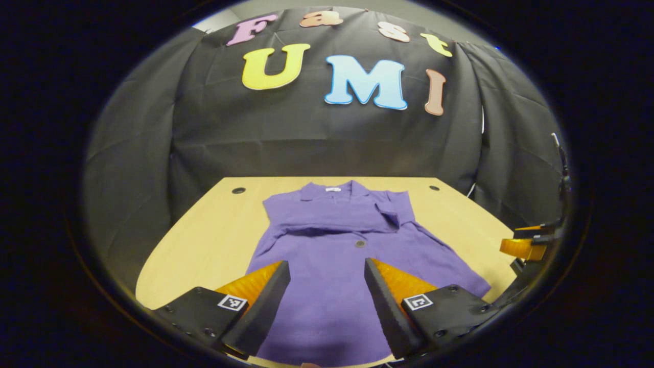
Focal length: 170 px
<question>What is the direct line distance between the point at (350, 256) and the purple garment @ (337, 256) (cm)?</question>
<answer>approx. 2.8 cm</answer>
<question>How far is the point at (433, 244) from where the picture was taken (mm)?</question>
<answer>approx. 320 mm</answer>
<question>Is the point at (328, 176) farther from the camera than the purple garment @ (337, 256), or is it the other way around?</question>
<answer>the point at (328, 176)</answer>
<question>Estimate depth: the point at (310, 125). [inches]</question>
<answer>approx. 27.2 in</answer>
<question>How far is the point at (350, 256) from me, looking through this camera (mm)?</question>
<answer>approx. 312 mm</answer>
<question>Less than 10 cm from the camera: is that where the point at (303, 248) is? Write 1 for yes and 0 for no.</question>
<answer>0</answer>
